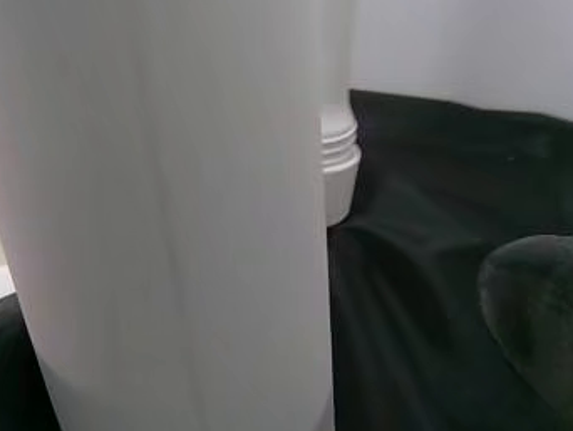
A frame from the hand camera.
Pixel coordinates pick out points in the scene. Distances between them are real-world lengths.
Q1. How much distance lies between point (304, 113) and point (528, 331), point to point?
A1. Between point (304, 113) and point (528, 331), the distance is 0.045 m.

Q2. What's the depth to point (304, 113)?
A2. From the lens, point (304, 113) is about 0.066 m away.

Q3. From point (542, 111), how far is point (560, 143)?
A3. Straight-line distance, point (542, 111) to point (560, 143): 0.037 m.

Q4. For this image, is point (317, 425) less than 0.03 m away from the camera? True or false?
A4. False

Q5. the depth at point (542, 111)?
A5. The distance between the lens and point (542, 111) is 0.524 m.

Q6. Is point (528, 331) nearer than 0.2 m to the camera or not? True or false?
A6. True

Q7. I'm wondering how far point (317, 425) is from point (181, 415).
A7. From point (181, 415) to point (317, 425) it is 0.019 m.

